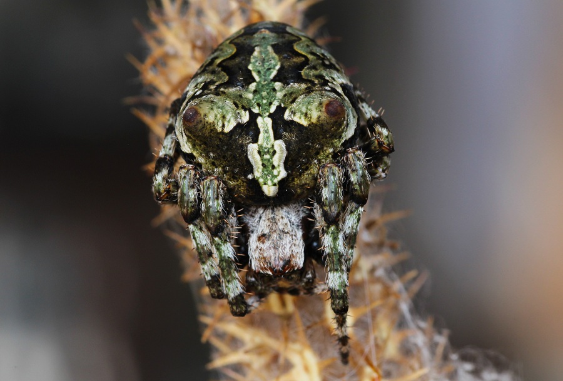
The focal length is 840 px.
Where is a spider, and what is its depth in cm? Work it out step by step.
Pixel: (273, 167)
Endpoints: (263, 22), (345, 362)
Size in the image = √((345 - 263)² + (362 - 22)²) = 350 px
Actual size ≈ 1.9 cm
Depth = focal length · actual size / size in the image = 840 · 1.9 / 350 = 4.6 cm
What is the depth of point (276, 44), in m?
0.048
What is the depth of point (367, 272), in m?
0.052
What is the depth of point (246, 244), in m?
0.047
